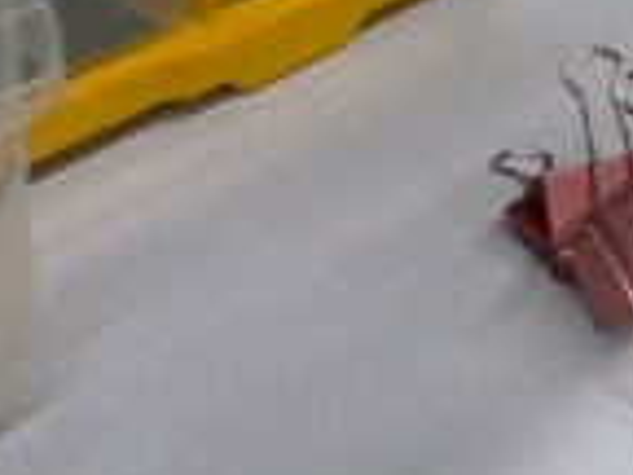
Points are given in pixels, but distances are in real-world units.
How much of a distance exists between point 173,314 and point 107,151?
0.241ft

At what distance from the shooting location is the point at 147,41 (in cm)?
28.5

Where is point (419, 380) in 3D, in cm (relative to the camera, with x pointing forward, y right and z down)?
(22.5, 2.3, 3.3)

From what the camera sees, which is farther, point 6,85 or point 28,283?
point 28,283

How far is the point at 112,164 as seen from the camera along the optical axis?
0.279 meters

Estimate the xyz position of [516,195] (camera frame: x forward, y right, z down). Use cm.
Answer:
(28.7, 5.4, -1.1)

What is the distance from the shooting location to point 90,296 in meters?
0.234

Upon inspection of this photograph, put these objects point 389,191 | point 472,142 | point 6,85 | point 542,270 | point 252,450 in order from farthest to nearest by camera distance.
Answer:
1. point 472,142
2. point 389,191
3. point 542,270
4. point 252,450
5. point 6,85

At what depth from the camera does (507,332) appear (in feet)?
0.793

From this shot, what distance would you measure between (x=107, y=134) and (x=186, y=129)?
0.080ft

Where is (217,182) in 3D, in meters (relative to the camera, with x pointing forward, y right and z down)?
(0.276, -0.029, -0.016)

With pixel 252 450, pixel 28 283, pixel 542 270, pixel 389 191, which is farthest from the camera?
pixel 389 191

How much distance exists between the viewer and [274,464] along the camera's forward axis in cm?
20.1

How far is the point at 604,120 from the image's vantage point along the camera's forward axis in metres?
0.322

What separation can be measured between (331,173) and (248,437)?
0.337ft

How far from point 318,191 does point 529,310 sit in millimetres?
67

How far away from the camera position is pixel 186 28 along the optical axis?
294 mm

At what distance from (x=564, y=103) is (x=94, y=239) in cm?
16.1

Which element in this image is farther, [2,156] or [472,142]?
[472,142]

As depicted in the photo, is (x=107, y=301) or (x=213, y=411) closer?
(x=213, y=411)

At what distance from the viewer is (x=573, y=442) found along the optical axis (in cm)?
21.7

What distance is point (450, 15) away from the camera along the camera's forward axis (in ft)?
1.216

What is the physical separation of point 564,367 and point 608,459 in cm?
2.7
